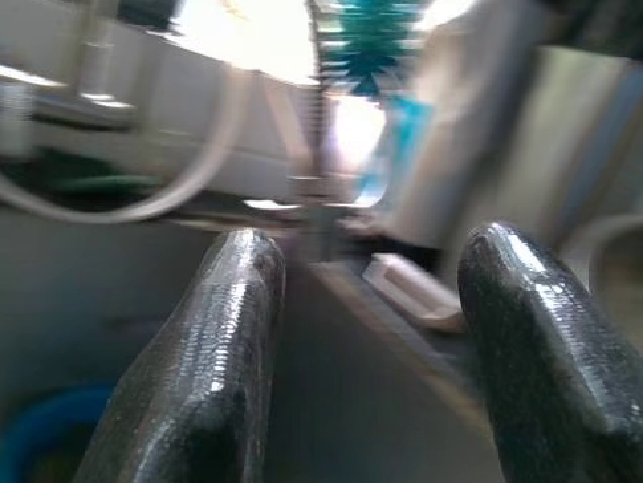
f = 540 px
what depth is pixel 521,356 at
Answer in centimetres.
Maybe 7.1 cm.
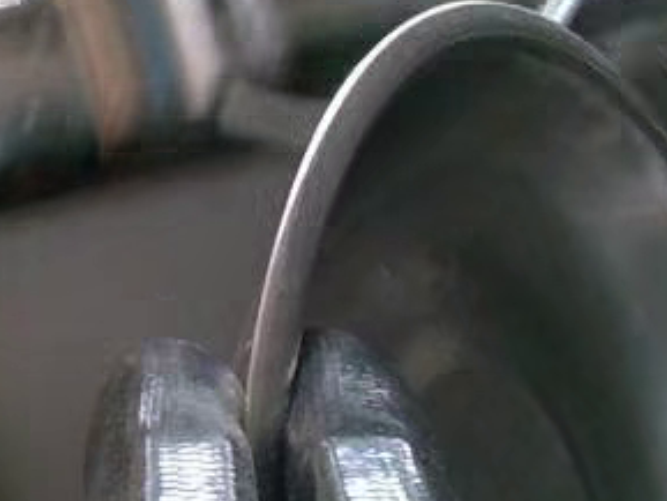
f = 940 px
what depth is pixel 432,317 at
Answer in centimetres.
Maybe 14.1 cm.
